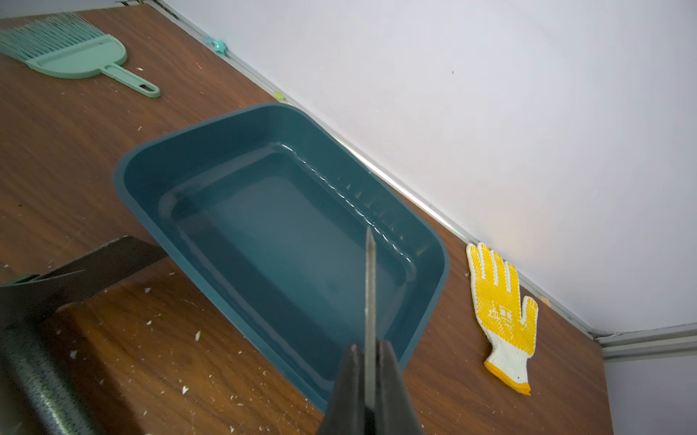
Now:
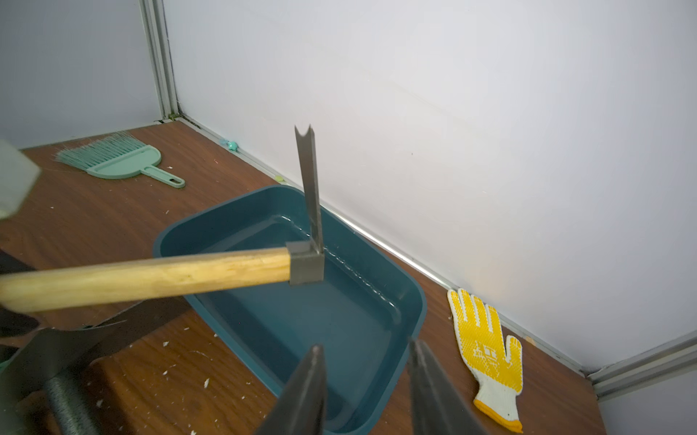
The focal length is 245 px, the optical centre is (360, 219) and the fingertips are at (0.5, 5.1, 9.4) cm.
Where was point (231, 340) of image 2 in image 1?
[217, 296]
